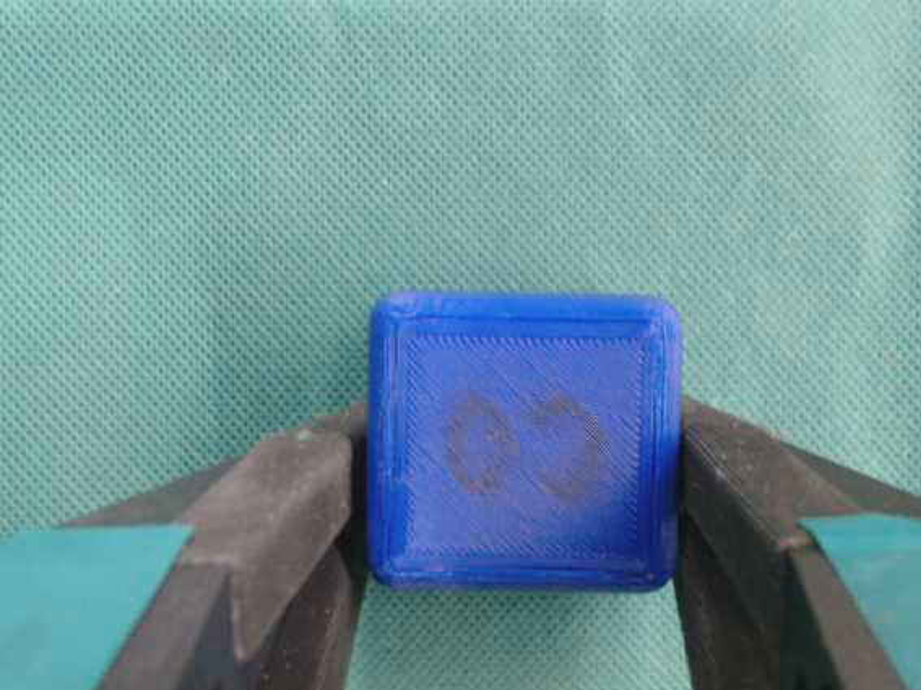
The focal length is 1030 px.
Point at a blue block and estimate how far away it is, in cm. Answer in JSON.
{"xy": [525, 422], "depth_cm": 13.2}
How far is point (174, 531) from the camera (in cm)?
10.0
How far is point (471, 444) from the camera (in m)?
0.132
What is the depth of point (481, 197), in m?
0.162
